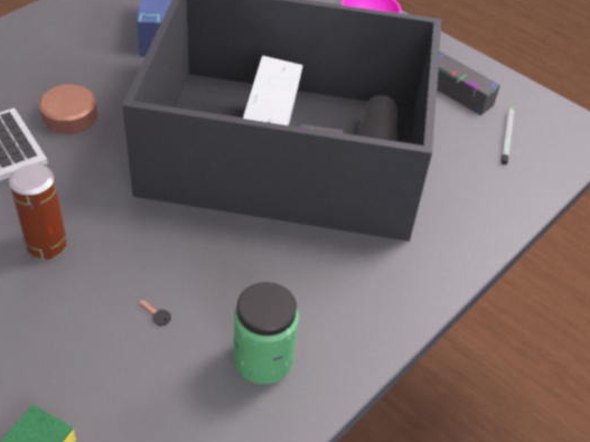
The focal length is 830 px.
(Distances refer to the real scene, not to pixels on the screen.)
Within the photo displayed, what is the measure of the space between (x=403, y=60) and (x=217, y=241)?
16.49 inches

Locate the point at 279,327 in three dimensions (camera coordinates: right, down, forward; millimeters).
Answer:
(-17, 117, 920)

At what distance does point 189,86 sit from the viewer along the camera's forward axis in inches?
53.67

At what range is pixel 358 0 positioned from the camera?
153.0 centimetres

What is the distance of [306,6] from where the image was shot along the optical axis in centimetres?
125.3

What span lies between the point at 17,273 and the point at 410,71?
2.173 ft

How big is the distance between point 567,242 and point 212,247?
5.030 ft

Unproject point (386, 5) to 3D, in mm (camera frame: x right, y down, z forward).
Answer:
(168, -396, 1526)

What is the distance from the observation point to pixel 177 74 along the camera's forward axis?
130.0 centimetres

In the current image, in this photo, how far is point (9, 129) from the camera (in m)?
1.247

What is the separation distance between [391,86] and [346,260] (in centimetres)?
34.5

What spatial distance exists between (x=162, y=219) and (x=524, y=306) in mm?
1340

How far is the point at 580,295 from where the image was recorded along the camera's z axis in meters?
2.257

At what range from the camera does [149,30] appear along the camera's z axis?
1373 millimetres

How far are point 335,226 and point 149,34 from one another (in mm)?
483

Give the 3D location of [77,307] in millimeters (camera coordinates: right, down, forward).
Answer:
(-276, 110, 1058)

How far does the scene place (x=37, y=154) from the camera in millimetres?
1215

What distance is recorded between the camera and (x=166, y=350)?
3.357 feet
